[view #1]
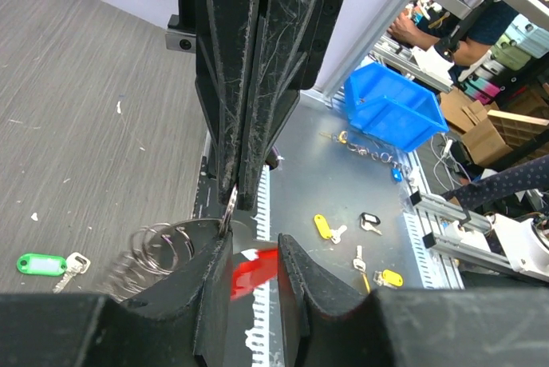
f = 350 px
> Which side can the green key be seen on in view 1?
left
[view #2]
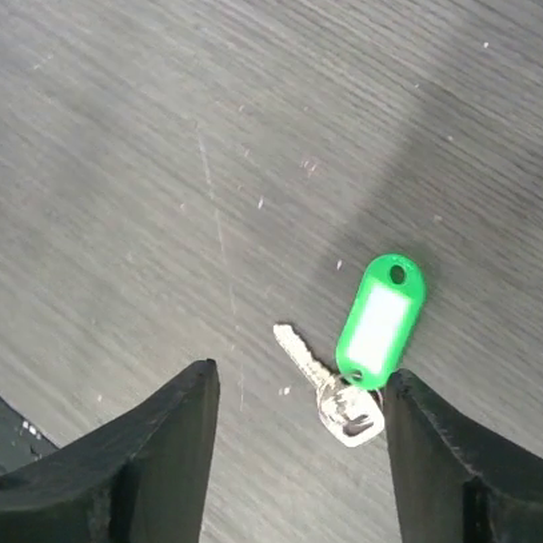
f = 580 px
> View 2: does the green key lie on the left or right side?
right
